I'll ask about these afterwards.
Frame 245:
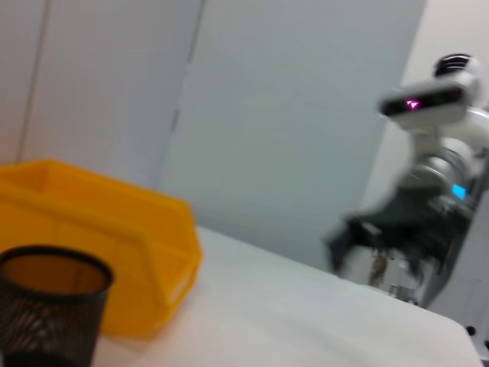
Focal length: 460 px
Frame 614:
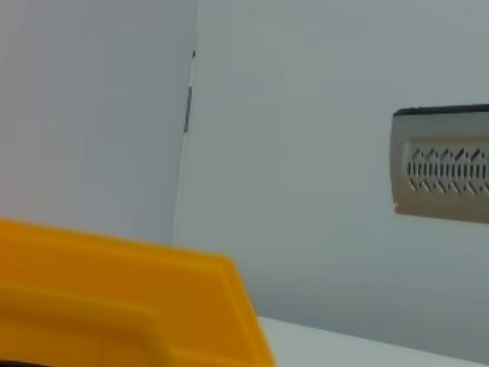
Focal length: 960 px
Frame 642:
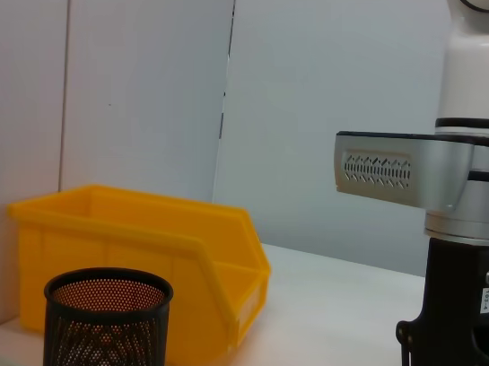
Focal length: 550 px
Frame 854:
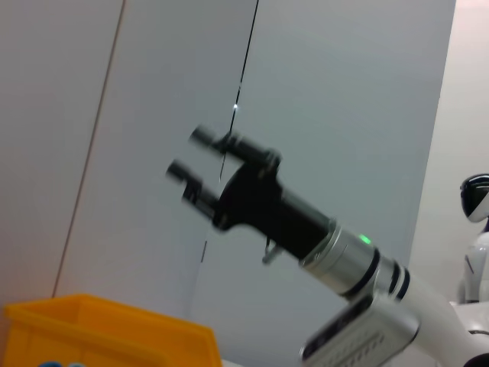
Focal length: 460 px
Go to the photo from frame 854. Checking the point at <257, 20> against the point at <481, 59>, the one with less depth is the point at <257, 20>.
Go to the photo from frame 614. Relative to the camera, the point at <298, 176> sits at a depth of 93.6 cm.
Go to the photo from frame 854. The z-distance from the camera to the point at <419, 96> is 94.4 cm.
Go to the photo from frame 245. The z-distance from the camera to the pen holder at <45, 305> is 30.4 cm.
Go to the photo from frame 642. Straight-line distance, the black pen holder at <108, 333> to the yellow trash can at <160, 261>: 12.7 cm.
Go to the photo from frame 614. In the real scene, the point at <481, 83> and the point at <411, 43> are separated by 7.5 cm, point to point.
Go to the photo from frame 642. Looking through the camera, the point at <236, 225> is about 56.2 cm away.
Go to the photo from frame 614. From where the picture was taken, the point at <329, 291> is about 94.3 cm away.
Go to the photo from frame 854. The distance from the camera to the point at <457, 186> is 234.6 cm.
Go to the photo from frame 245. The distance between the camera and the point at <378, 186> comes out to 243.0 cm.
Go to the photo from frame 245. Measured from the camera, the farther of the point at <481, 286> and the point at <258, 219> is the point at <481, 286>.
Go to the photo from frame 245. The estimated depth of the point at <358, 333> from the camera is 61.9 cm.
